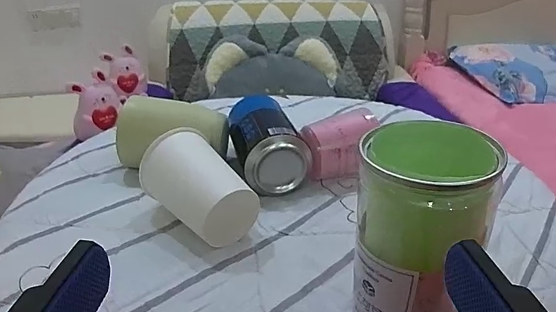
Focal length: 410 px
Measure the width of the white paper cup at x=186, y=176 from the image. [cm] approx. 5.7 cm
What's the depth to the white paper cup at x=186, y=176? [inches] approx. 11.8 in
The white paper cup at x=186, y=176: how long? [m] approx. 0.104 m
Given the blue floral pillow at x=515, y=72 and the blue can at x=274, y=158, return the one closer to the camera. the blue can
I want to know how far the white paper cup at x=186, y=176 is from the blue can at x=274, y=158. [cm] approx. 8.7 cm
